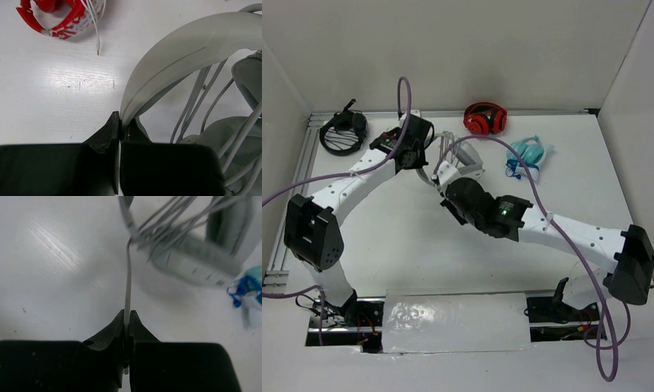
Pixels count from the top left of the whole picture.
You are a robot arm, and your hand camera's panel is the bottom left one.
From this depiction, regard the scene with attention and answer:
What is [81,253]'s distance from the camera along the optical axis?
320 millimetres

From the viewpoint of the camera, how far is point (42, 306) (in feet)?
0.99

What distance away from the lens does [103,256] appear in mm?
329

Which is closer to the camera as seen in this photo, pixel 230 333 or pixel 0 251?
pixel 0 251

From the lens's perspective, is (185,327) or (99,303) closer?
(99,303)

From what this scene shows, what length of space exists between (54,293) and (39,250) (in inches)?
3.38

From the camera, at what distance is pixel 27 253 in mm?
298

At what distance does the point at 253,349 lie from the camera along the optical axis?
0.40 metres

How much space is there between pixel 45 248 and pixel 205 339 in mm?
395

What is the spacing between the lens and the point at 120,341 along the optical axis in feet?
0.28

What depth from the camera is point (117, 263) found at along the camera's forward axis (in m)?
0.34

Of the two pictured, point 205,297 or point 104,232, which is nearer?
point 104,232

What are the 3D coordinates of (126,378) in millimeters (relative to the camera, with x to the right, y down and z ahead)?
(-3, 34, 63)

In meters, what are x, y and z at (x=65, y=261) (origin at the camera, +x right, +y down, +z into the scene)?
(-0.136, -0.061, 0.312)

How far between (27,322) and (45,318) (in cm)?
3.2

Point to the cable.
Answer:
(128, 277)

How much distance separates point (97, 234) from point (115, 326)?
27.4 cm

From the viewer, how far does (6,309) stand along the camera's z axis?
0.945ft
